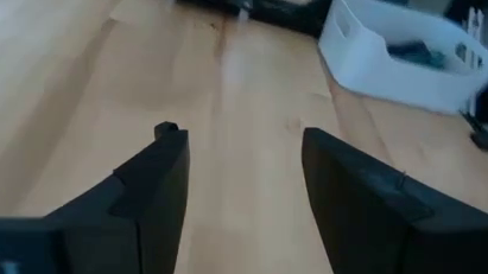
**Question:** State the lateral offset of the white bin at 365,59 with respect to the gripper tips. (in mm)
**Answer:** 160 millimeters right

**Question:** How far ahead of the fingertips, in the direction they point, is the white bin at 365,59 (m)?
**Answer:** ~0.333 meters

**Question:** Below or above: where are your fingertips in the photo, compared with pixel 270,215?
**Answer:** above

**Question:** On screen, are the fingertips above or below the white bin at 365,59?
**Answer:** below

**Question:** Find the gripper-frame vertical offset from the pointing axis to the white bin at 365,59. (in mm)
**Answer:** 73 millimeters down

